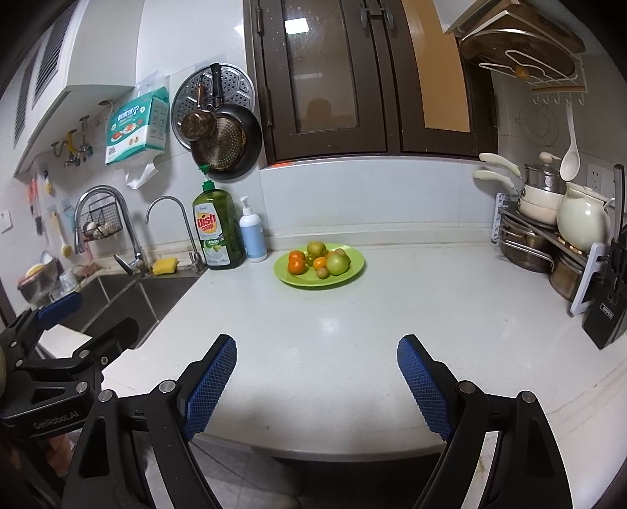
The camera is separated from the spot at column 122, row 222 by 0.765 m.
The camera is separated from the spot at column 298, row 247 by 0.689 m.
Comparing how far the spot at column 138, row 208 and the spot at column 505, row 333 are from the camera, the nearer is the spot at column 505, row 333.
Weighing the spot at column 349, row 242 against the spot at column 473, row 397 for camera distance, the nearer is the spot at column 473, row 397.
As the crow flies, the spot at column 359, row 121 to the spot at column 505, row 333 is 0.658 m.
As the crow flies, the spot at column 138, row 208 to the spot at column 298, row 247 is 0.660 m.
